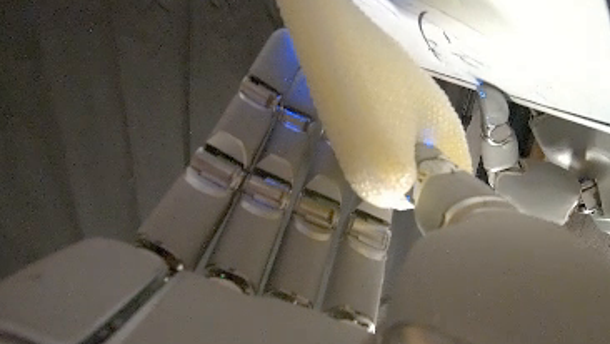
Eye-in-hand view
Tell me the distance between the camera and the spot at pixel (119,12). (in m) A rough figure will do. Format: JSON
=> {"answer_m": 0.52}
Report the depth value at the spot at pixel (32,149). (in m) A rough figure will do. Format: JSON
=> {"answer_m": 0.52}
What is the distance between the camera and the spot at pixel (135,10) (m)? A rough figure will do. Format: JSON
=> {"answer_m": 0.53}
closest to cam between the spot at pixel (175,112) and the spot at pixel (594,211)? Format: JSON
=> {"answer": "spot at pixel (594,211)"}
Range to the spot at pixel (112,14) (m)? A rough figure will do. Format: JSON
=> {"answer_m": 0.51}
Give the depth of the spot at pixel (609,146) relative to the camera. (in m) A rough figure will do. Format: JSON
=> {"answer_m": 0.25}
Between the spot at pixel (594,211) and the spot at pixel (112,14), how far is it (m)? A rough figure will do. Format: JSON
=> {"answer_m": 0.57}
